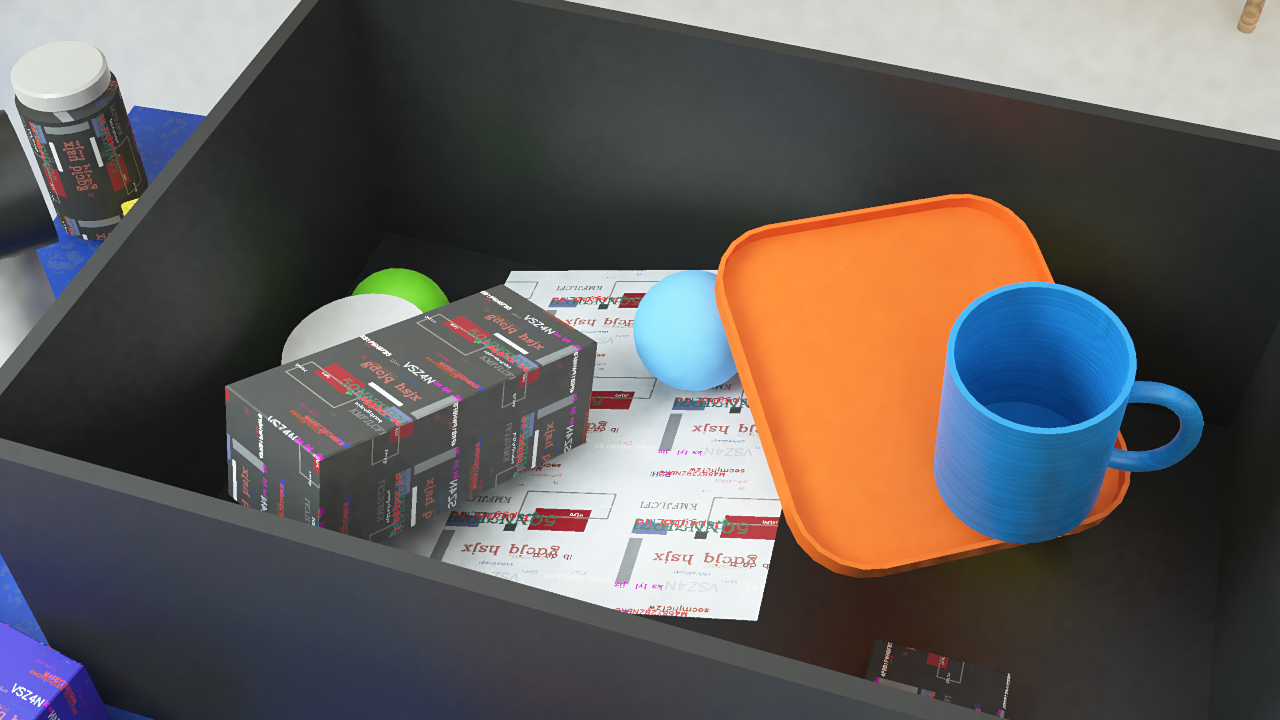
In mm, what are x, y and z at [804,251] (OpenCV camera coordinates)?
(90, -59, 820)

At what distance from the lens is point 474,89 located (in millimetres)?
944

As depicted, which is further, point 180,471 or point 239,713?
point 180,471

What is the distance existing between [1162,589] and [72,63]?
0.760m

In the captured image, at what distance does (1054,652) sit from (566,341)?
32.7 centimetres

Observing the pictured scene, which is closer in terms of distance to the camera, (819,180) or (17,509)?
(17,509)

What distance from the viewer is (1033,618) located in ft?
2.804

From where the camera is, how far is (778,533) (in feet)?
2.929

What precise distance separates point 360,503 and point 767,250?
0.264 m

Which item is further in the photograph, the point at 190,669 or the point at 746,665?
the point at 190,669

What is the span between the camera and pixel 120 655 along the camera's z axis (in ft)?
2.504

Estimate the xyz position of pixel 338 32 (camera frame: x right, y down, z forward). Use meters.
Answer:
(-0.184, -0.200, 0.918)

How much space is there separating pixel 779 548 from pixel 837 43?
1.673 meters

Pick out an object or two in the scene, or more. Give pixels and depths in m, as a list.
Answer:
- tray (869, 369): 0.789 m
- jar (79, 135): 0.987 m

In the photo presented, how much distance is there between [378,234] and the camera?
3.454ft

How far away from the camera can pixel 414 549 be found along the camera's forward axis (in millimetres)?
766

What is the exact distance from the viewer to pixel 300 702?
0.736 meters

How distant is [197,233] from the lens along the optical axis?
81.1 cm
